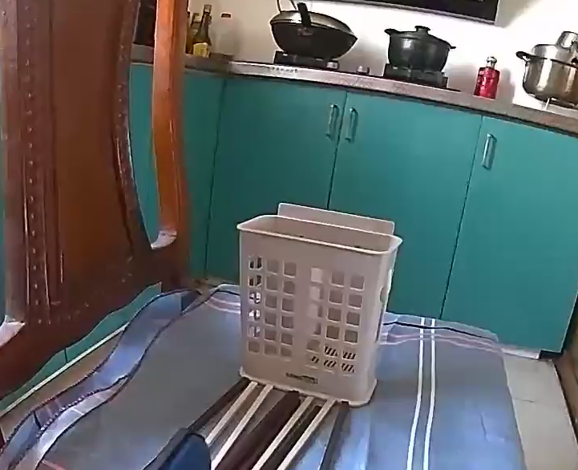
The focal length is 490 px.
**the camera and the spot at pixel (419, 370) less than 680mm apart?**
Yes.

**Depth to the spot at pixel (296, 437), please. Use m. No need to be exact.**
0.38m.

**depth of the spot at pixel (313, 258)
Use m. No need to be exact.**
0.41m.

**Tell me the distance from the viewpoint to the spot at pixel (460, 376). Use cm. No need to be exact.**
46cm.

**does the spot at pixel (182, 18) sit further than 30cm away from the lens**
Yes.

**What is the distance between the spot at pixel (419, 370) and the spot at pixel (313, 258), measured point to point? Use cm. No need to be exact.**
18cm.

